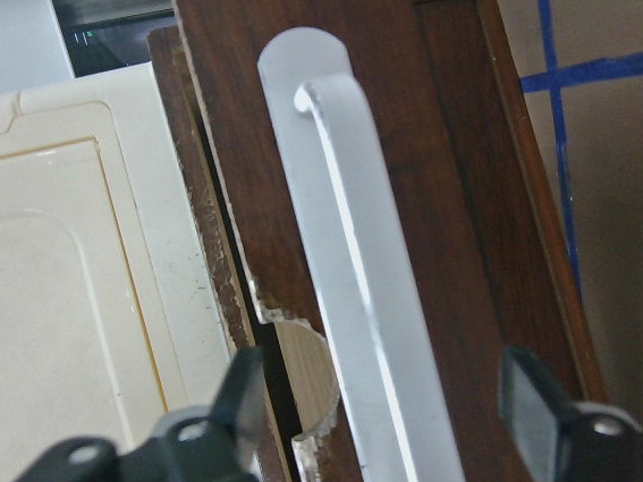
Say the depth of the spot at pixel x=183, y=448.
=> 10.0 cm
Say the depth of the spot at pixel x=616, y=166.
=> 25.7 cm
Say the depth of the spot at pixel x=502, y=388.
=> 13.9 cm
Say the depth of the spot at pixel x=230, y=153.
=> 16.8 cm
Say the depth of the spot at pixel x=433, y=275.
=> 17.7 cm
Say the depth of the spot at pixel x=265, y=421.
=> 28.9 cm
